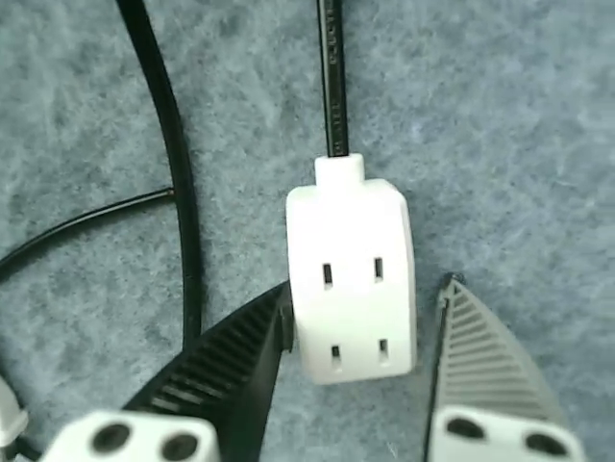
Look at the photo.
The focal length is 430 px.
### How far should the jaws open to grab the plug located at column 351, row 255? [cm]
3.1 centimetres

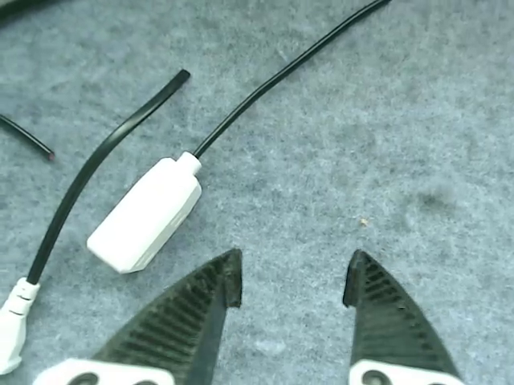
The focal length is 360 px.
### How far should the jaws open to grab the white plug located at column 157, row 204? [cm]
2.7 centimetres

